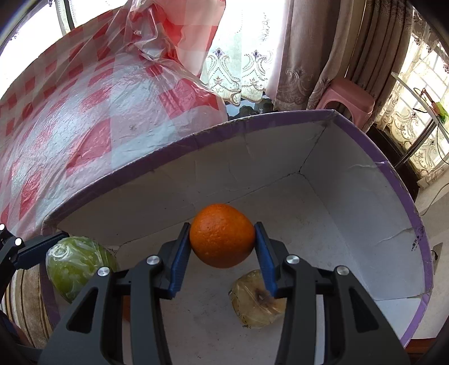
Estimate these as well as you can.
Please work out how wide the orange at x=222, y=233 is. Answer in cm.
I'd put it at 4.1 centimeters.
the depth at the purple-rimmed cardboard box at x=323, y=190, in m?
It's about 0.208 meters away.
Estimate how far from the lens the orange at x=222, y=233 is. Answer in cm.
The depth is 9.6 centimeters.
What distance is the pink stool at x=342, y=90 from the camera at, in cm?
Around 63.7 centimeters.
